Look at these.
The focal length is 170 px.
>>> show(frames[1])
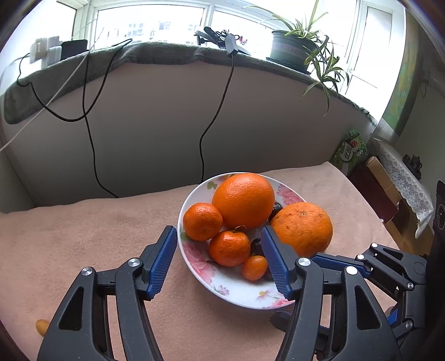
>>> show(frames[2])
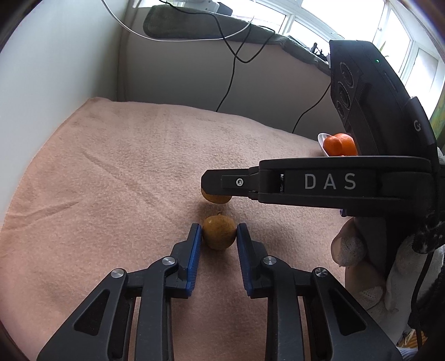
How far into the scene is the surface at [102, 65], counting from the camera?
About 20.5 cm

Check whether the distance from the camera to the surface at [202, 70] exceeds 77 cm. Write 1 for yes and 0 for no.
0

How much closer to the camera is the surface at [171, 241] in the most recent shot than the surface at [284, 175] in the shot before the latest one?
19.2 cm

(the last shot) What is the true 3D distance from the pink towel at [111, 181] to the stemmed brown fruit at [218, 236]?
About 10.7 cm

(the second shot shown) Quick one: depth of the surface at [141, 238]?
About 11.2 cm

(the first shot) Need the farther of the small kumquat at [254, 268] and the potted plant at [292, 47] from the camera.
The potted plant

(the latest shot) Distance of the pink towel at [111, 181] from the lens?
About 13.4 cm

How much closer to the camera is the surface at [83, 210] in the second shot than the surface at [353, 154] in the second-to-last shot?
48.1 cm

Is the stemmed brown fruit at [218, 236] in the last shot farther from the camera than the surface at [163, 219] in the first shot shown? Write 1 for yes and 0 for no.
0

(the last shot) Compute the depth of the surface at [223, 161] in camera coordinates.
About 19.4 cm

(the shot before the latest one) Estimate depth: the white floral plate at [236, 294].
About 12.7 cm

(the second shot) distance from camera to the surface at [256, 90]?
About 36.7 cm

